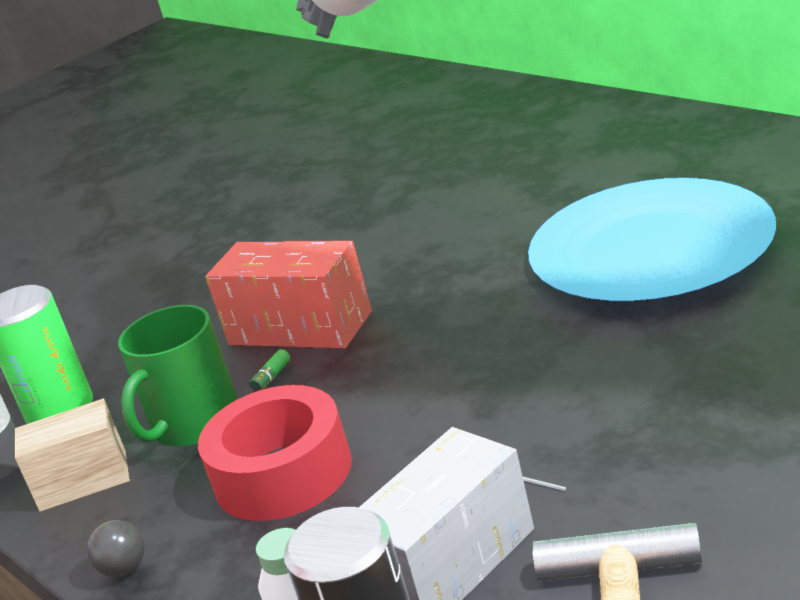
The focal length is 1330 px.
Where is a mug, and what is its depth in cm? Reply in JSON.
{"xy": [174, 375], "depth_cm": 111.7}
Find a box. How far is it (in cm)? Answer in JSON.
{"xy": [454, 514], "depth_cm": 88.5}
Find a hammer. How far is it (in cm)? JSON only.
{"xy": [617, 557], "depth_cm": 87.5}
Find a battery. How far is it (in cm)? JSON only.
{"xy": [269, 370], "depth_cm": 120.5}
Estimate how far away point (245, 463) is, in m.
1.024
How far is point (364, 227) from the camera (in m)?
1.442
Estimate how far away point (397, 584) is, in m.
0.808
